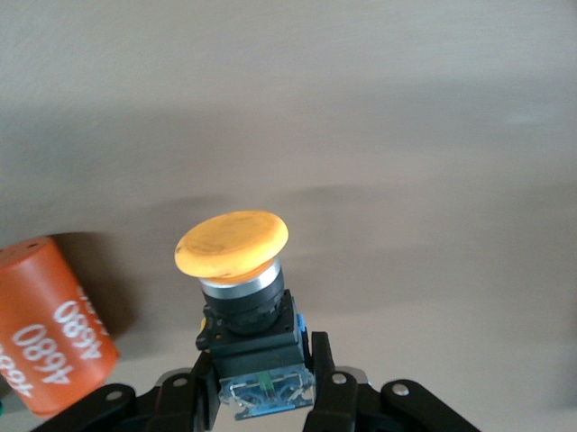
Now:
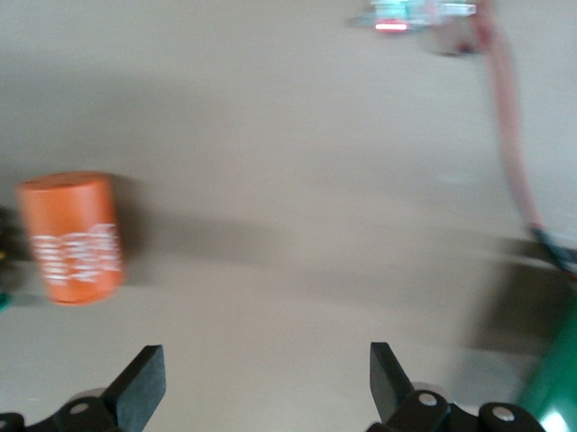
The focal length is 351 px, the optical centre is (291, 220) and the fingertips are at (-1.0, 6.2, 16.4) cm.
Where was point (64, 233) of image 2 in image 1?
[12, 333]
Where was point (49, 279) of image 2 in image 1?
[16, 391]
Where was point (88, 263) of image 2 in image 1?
[55, 360]
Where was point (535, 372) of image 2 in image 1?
out of view
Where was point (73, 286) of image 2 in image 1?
[48, 392]
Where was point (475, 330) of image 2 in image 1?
out of view
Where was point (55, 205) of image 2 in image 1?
out of view
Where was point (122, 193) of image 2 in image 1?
[83, 254]
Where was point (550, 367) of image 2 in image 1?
out of view
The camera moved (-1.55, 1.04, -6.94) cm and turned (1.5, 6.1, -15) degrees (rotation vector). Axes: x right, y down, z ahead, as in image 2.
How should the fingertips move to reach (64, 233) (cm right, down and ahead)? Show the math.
Same point in image 1: (12, 333)
Lens distortion: small
With the camera's turn undone = (12, 333) rotated by (-1.5, -6.1, 15) degrees = (-81, 265)
Parallax in x = -81 - 64 = -145 px
Pixels from centre = -81 - 291 = -372 px
Depth = (focal length × move right - pixels from centre × move ahead) / parallax = (351 × (-1.55) - (-372) × (-6.94)) / (-145) = (-544.05 - 2581.68) / (-145) = -3125.73 / (-145) = 21.6 cm
Right of the camera ≈ -14.2 cm
Down from the camera ≈ 0.8 cm
From the fingertips = (right, down, depth) - fingertips = (-14.2, 0.8, 21.6) - (-1.0, 6.2, 16.4) = (-13.2, -5.4, 5.2) cm
Between the fingers? no
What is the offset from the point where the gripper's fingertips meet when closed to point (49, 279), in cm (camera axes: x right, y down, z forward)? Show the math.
Same point in image 1: (16, 391)
Lens distortion: small
With the camera's turn undone = (16, 391) rotated by (-1.5, -6.1, 15) degrees = (-96, 329)
Parallax in x = -96 - 49 = -145 px
Pixels from centre = -96 - 291 = -387 px
Depth = (focal length × move right - pixels from centre × move ahead) / parallax = (351 × (-1.55) - (-387) × (-6.94)) / (-145) = (-544.05 - 2685.78) / (-145) = -3229.83 / (-145) = 22.3 cm
Right of the camera ≈ -15.6 cm
Down from the camera ≈ 3.8 cm
From the fingertips = (right, down, depth) - fingertips = (-15.6, 3.8, 22.3) - (-1.0, 6.2, 16.4) = (-14.6, -2.4, 5.9) cm
Between the fingers? no
